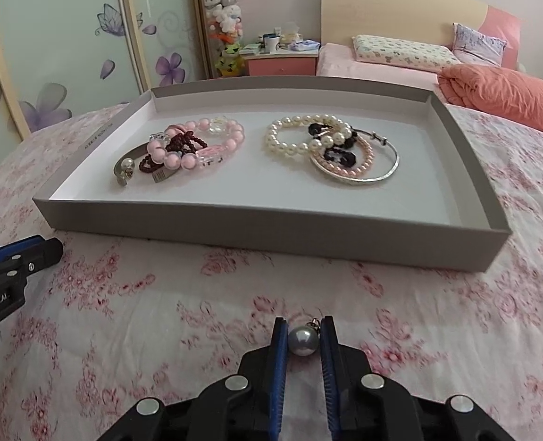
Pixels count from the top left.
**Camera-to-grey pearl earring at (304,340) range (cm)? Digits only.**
11.1

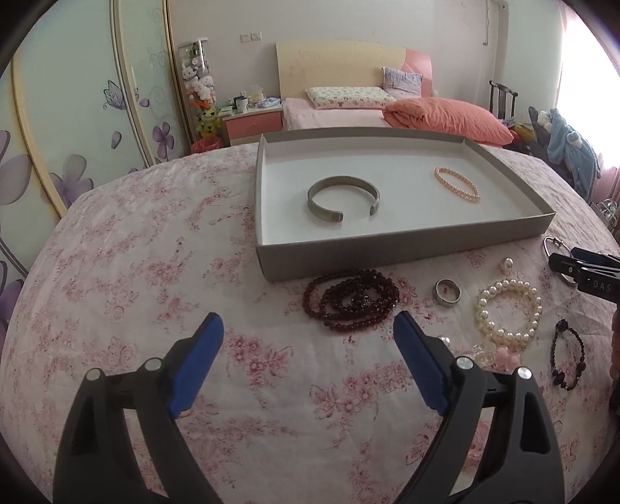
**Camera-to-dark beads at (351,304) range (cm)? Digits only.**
14.8

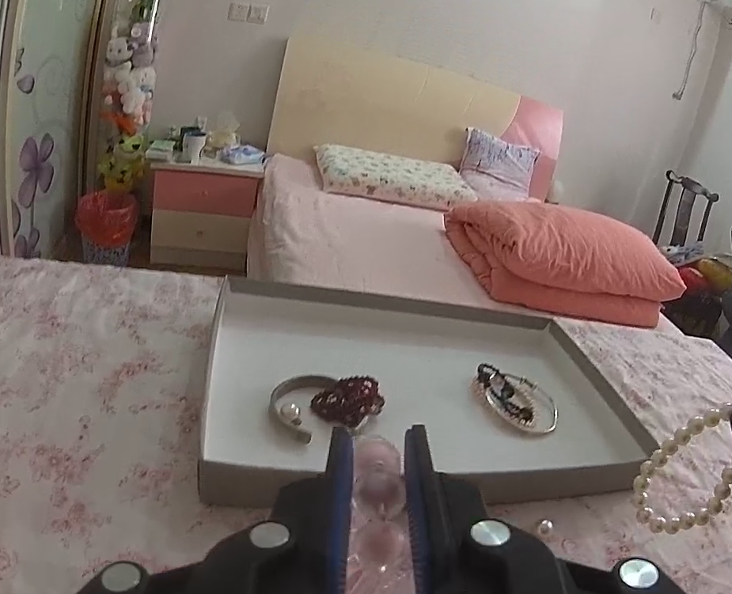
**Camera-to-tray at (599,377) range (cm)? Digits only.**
39.9

